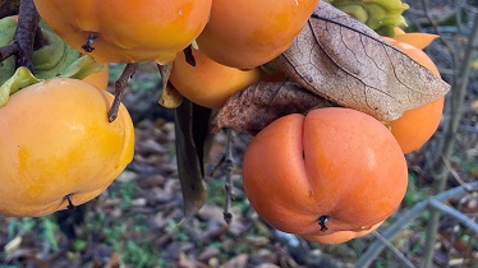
Depth reading at the point at [146, 14] in centimeters? Tell me briefly. Answer: About 36.4 centimetres from the camera.
Tell me how far into the scene the green calyx at [363, 8] sits, measured from the camera. Answer in centimeters. Tell me briefly. Answer: Its depth is about 51.7 centimetres.
i need the depth for the curled dry leaf at [357, 67]
Answer in centimeters. Tell me briefly. Answer: About 45.6 centimetres from the camera.
Find the depth of the point at [60, 175]. Answer in centimeters. Tell me briefly. Answer: Depth: 41.6 centimetres.
